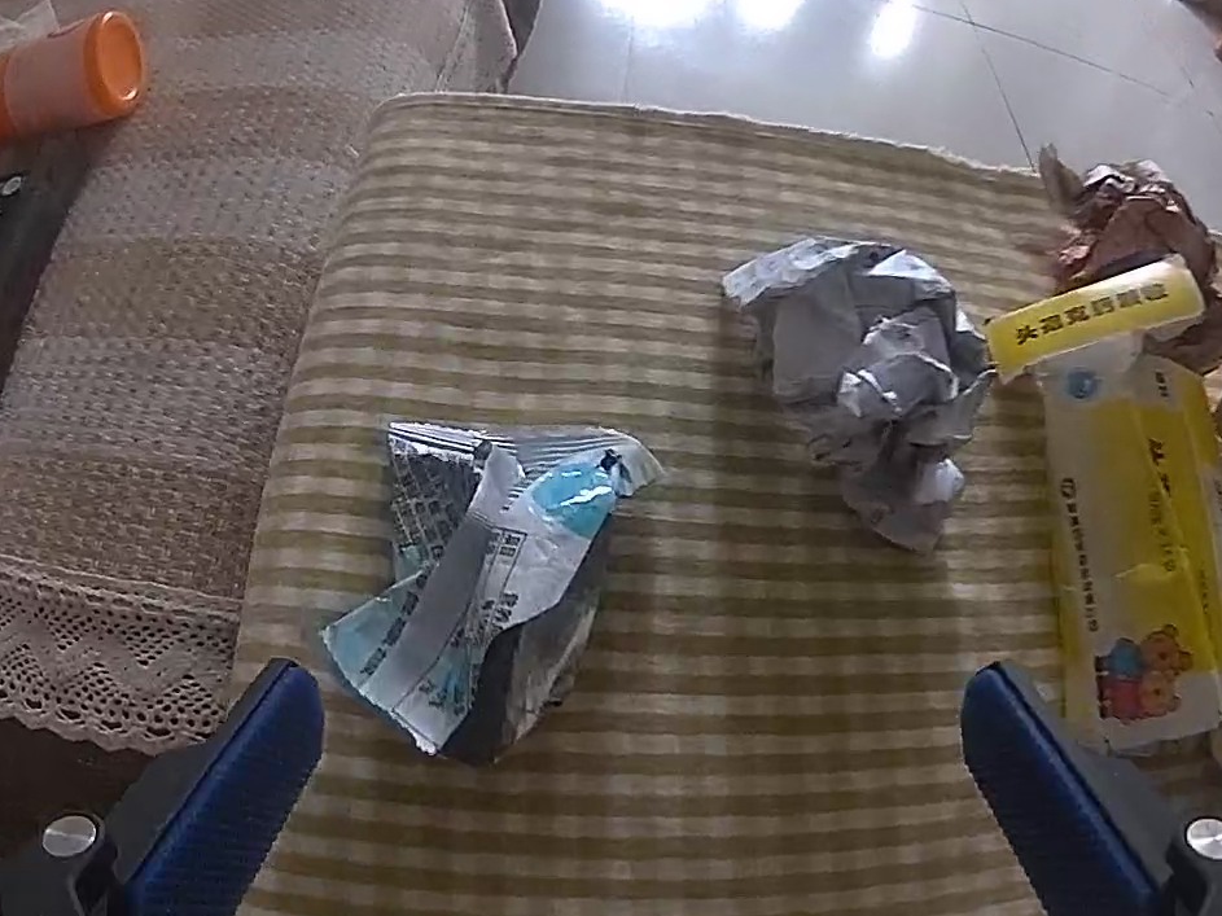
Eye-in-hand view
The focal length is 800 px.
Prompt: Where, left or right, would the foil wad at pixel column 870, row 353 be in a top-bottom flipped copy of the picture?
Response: right

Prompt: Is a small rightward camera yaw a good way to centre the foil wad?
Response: yes

